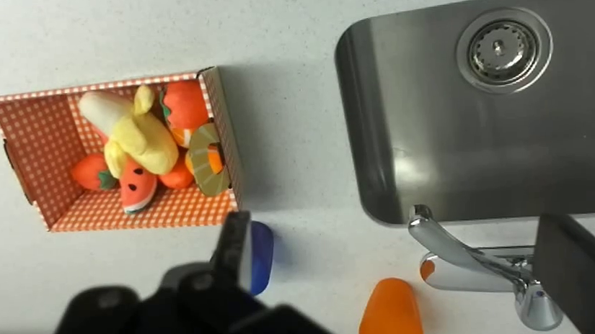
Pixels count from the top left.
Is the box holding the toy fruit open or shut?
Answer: The box is open.
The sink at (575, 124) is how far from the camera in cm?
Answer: About 71.1 cm.
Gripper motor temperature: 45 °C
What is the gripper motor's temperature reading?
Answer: 45 °C
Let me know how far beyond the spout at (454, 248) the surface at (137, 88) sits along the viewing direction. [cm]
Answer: About 11.5 cm.
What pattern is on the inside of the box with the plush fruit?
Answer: Checkered
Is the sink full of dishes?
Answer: No, no dishes are visible.
